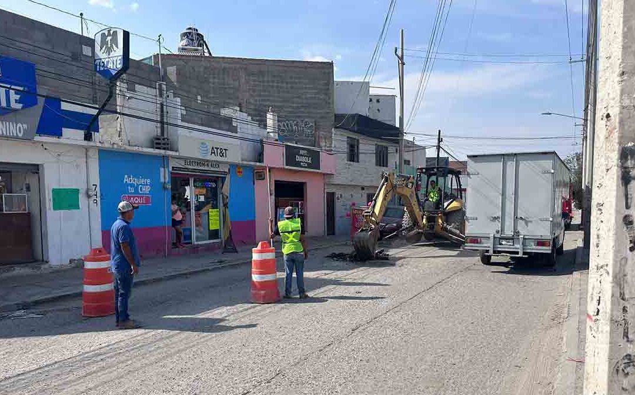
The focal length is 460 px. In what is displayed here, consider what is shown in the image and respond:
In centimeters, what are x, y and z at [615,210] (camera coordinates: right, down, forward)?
(150, 7, 232)

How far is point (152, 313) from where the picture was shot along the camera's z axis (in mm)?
7910

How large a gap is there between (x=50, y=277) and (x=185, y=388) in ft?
28.5

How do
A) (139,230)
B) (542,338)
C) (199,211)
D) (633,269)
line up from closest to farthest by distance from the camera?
(633,269)
(542,338)
(139,230)
(199,211)

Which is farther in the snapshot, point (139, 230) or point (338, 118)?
point (338, 118)

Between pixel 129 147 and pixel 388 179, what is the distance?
8.18 meters

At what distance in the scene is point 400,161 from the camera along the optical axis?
2384 cm

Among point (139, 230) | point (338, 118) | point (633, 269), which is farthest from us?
point (338, 118)

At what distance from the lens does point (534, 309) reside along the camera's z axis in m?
8.11

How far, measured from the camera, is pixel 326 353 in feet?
18.5

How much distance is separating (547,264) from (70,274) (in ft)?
41.9

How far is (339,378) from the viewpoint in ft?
16.0

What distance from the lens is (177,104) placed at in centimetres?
1684

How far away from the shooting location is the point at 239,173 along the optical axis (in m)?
19.3

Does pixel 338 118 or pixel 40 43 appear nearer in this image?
pixel 40 43

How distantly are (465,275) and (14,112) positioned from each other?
457 inches

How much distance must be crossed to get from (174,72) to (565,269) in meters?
19.7

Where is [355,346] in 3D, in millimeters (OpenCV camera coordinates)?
(486, 1909, 5910)

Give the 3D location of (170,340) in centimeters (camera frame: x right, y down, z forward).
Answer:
(-198, 193, 622)

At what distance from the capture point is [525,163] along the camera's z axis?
1195 cm

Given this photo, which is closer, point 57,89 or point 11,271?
point 11,271

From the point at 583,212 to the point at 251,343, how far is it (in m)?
14.8

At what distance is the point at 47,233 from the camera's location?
12.1 m
